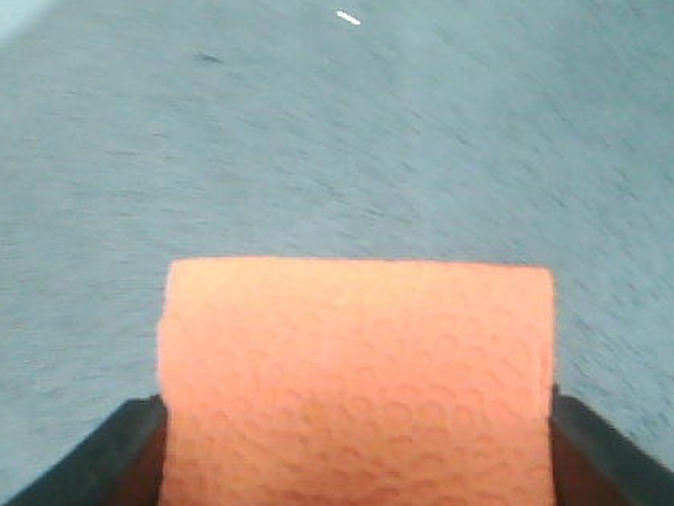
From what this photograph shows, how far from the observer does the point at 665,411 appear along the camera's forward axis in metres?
0.30

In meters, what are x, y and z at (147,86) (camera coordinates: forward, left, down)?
(0.435, 0.103, -0.090)

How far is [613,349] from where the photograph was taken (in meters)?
0.32

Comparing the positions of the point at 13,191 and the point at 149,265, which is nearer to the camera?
the point at 149,265

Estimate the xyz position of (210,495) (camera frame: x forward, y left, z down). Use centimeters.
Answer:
(10.5, 1.7, 3.2)

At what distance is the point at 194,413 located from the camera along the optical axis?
0.362 feet

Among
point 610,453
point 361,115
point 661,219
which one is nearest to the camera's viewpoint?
point 610,453

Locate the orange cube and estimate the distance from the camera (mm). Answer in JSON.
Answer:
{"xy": [358, 482], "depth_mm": 104}

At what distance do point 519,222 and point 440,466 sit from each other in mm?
266

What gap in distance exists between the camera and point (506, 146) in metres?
0.38

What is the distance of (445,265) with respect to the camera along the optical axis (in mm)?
116

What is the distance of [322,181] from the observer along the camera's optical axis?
0.39 metres

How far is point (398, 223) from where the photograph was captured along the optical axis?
366mm

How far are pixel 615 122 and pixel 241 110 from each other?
18.8 centimetres

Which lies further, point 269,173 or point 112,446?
point 269,173

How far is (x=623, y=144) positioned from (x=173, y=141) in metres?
0.22

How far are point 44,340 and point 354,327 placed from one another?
0.28 meters

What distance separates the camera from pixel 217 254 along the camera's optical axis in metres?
0.37
